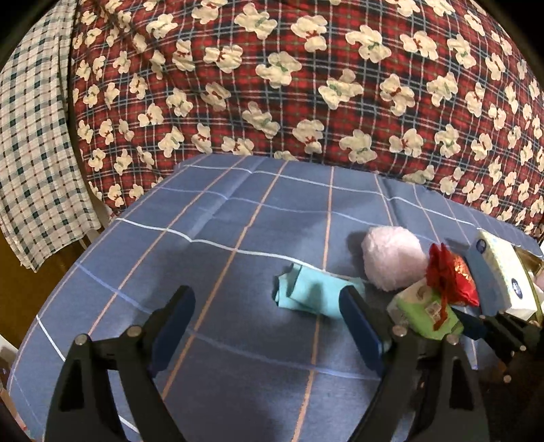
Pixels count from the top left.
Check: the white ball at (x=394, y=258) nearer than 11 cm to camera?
No.
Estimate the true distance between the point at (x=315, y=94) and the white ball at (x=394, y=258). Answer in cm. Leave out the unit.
28.6
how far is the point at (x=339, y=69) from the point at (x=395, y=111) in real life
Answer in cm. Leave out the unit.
12.1
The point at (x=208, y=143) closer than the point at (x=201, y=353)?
No.
